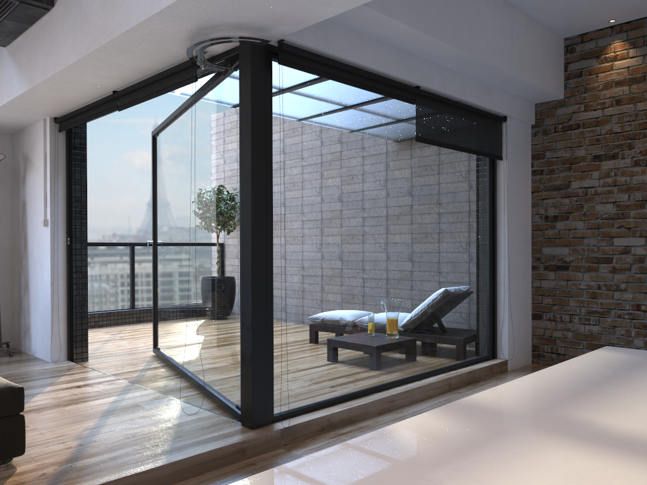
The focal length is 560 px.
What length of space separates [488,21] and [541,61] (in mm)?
864

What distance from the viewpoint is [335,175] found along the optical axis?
3.43 meters

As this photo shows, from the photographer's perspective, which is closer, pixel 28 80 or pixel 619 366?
pixel 619 366

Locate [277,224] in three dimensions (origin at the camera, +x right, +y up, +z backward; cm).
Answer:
(-26, 15, -310)

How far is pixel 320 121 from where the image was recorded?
333 centimetres

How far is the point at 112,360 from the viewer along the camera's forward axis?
16.2 feet

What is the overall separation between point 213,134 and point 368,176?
3.39 feet

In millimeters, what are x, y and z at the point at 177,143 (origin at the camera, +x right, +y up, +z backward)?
(-1153, 847, -4415)

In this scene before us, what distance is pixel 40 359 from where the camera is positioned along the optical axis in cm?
481

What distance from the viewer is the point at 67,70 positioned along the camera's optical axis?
3.45 meters

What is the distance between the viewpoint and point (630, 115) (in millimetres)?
4465

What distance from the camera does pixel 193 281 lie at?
13.2ft

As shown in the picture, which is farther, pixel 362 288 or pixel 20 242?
pixel 20 242

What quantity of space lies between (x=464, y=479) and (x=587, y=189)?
15.3 feet

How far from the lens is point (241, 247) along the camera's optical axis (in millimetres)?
2991

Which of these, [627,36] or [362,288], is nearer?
[362,288]

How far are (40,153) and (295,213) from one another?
2.88 meters

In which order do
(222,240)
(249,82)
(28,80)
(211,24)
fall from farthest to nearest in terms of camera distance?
(28,80)
(222,240)
(249,82)
(211,24)

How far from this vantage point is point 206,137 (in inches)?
146

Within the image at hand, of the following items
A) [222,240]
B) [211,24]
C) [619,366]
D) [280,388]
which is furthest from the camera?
[222,240]

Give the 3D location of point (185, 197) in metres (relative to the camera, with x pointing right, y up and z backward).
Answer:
(-1.04, 0.40, -4.20)

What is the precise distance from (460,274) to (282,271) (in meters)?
1.87

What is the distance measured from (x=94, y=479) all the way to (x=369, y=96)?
268 centimetres
